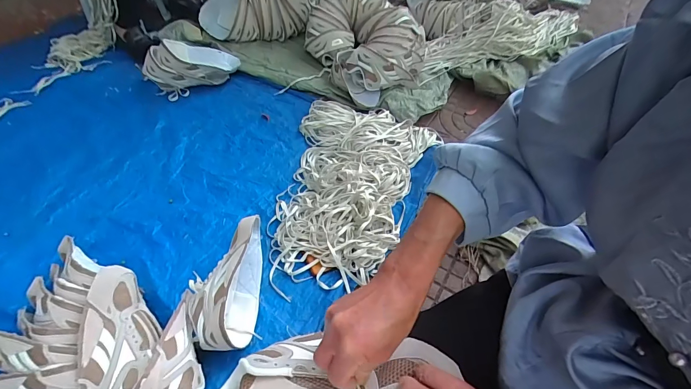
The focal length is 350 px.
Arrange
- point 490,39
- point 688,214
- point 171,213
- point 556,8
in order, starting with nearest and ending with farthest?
point 688,214 → point 171,213 → point 490,39 → point 556,8

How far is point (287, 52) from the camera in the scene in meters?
1.329

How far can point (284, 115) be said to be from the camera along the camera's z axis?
3.794 ft

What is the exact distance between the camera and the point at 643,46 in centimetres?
23.4

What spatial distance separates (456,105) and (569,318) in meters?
1.011

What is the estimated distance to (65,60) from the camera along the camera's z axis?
4.135 ft

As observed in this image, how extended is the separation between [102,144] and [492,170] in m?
1.121

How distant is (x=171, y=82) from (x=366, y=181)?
76.5 cm

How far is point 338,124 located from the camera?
1.064 meters

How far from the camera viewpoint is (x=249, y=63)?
50.26 inches

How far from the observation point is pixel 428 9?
4.726 feet

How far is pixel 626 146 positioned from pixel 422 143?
31.19 inches

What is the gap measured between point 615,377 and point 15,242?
3.715ft

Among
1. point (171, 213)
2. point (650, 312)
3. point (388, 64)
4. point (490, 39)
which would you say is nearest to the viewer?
point (650, 312)

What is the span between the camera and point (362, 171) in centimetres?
89.0

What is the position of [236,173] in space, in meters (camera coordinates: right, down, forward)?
(-0.310, -0.060, 0.993)

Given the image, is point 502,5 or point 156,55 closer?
point 156,55

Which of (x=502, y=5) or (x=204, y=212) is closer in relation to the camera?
(x=204, y=212)

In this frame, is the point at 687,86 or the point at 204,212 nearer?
the point at 687,86

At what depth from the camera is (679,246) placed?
222 millimetres

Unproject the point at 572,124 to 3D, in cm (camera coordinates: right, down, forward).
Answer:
(18.5, -5.7, 28.2)

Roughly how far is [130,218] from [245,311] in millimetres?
416

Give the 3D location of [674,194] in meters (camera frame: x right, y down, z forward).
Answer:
(0.218, 0.000, 0.230)
